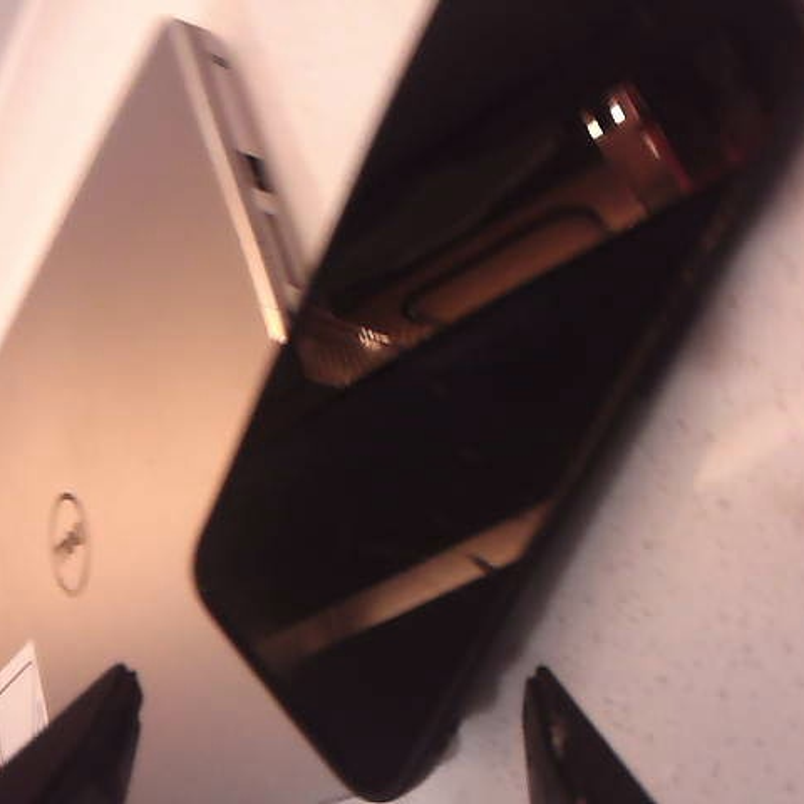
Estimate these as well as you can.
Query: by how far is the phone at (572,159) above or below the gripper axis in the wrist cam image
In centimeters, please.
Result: Up 4.6cm
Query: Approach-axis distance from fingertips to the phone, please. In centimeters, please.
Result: Approximately 8.1cm
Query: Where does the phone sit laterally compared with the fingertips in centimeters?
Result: Right 3.7cm
